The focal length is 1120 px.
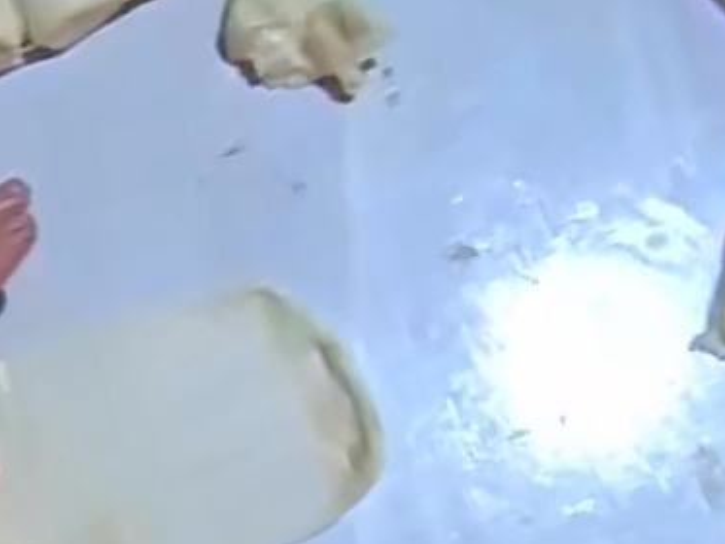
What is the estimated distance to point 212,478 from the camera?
1.197ft

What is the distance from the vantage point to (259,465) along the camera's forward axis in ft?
1.208

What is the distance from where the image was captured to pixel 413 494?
369 mm

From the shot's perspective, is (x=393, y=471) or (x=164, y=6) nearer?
(x=393, y=471)

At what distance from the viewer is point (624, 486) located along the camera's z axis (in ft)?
1.258

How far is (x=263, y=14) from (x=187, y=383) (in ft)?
0.465

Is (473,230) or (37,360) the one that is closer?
(37,360)

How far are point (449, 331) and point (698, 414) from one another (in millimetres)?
89

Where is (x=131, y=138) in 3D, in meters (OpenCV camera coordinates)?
(-0.085, -0.049, 0.407)

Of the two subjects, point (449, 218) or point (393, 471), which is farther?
point (449, 218)

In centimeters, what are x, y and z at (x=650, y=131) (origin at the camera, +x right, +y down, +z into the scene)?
(10.7, -5.3, 42.8)

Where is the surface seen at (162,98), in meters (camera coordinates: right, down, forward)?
(-0.074, -0.065, 0.412)

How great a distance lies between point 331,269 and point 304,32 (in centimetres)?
9.0

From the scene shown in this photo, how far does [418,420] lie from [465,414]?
16mm

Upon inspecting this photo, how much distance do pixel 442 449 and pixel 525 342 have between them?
0.165ft

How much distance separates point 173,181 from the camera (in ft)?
1.335

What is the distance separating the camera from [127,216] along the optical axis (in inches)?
15.92

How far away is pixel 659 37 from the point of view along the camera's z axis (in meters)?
0.439

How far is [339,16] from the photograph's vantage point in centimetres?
41.6

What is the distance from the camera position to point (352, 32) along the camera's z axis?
0.413 m

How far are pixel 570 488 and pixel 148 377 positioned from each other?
0.146 m
